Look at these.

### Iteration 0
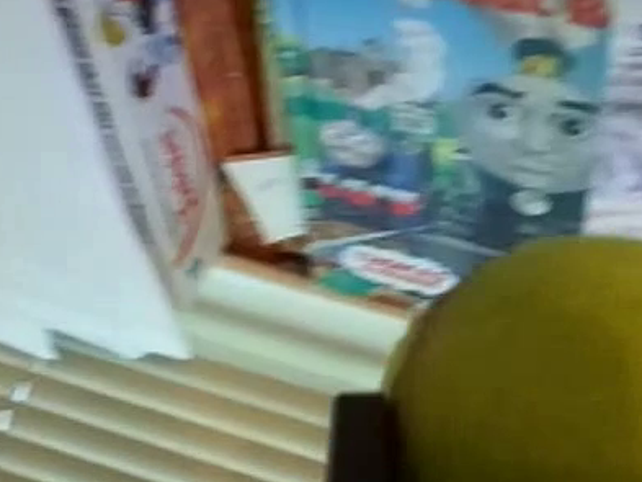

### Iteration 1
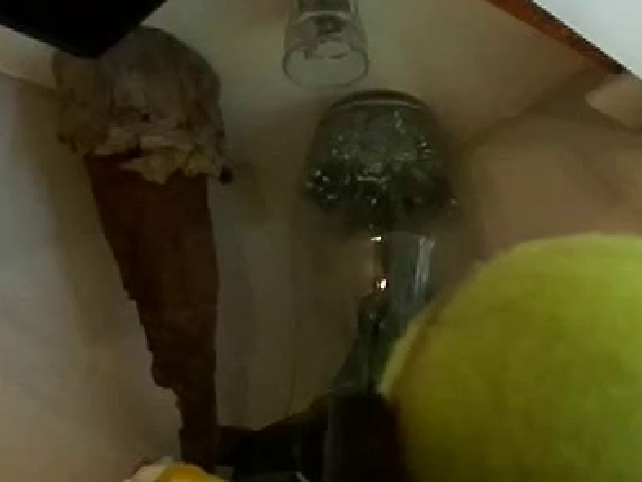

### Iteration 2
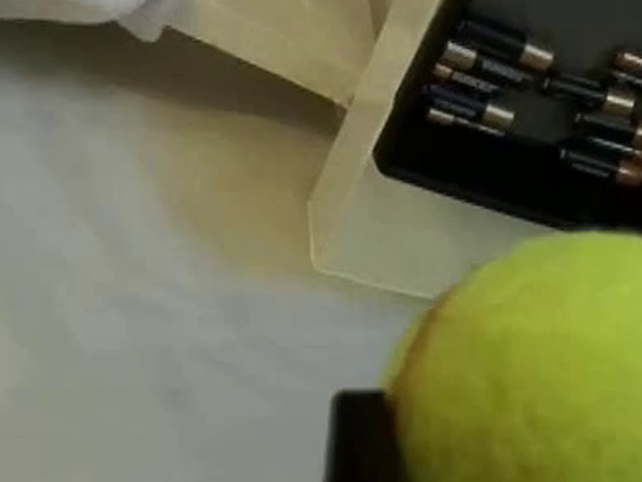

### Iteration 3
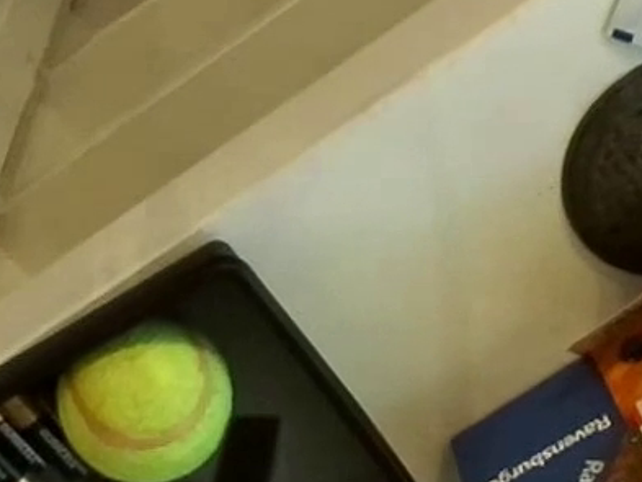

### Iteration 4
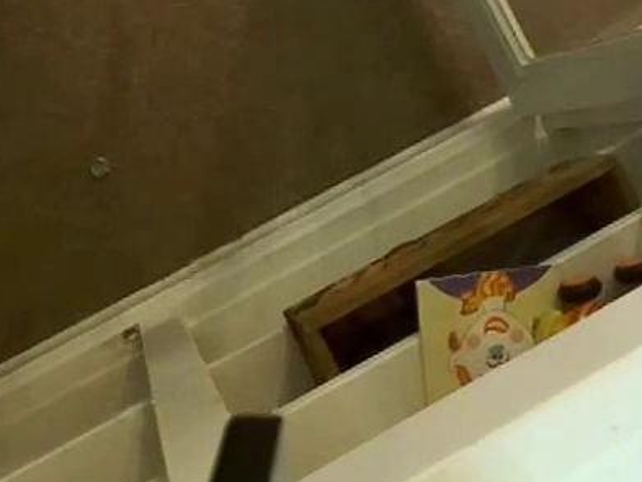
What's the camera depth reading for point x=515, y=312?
about 78.9 centimetres

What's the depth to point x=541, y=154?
about 136.1 centimetres

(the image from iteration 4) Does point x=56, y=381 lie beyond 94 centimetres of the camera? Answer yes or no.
yes

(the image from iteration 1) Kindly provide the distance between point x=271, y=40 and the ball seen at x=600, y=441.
about 68.4 centimetres

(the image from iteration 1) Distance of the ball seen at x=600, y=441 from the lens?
about 13.9 centimetres

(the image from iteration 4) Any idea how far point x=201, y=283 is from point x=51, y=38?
about 32.4 centimetres

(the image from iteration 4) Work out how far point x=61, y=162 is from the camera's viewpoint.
about 139.2 centimetres

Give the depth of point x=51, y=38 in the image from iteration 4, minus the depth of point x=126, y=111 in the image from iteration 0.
88.4 centimetres

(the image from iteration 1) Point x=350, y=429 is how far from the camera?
about 14.7 centimetres

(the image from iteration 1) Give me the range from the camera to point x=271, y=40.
about 80.1 centimetres

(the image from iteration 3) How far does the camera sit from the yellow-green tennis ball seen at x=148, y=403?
about 43.9 centimetres

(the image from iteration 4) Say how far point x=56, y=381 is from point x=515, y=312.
about 69.5 centimetres

